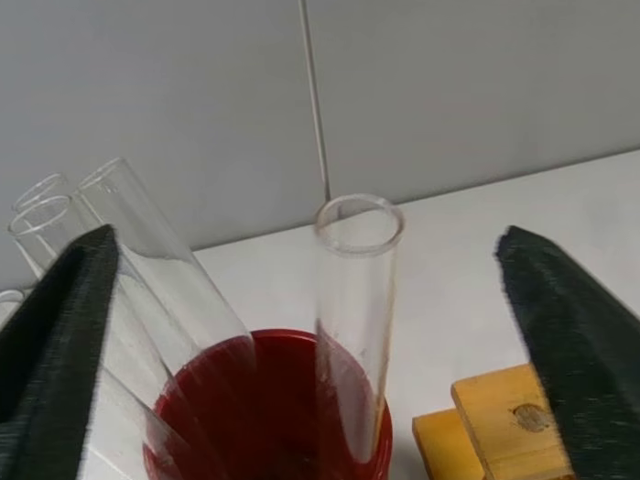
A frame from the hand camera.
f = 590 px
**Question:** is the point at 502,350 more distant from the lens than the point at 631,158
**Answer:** no

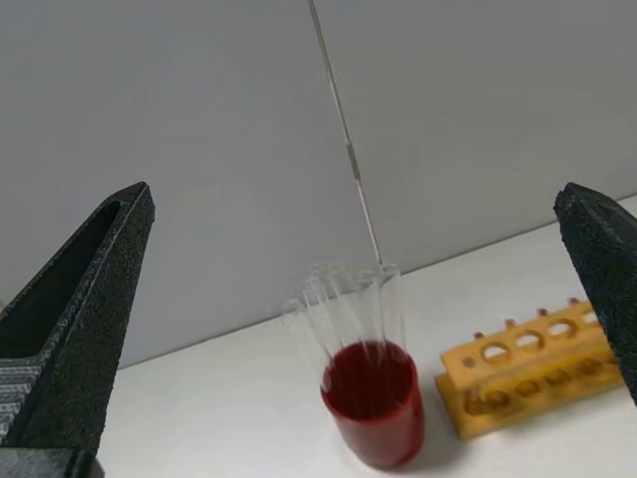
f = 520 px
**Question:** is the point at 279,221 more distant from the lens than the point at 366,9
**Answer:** yes

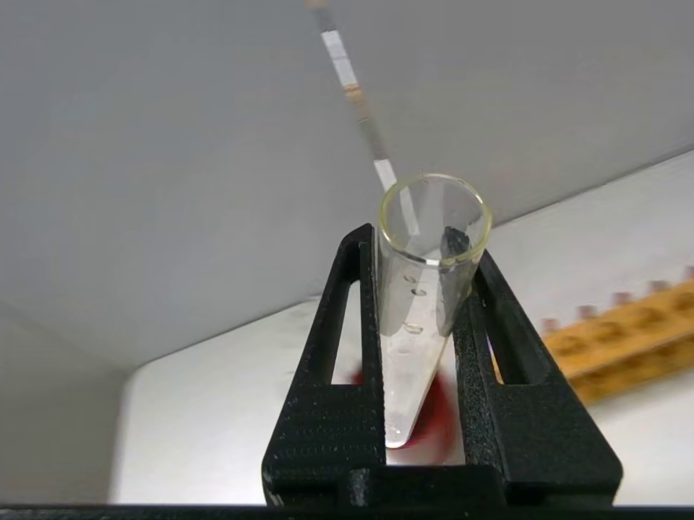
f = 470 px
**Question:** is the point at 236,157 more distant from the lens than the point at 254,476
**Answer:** no

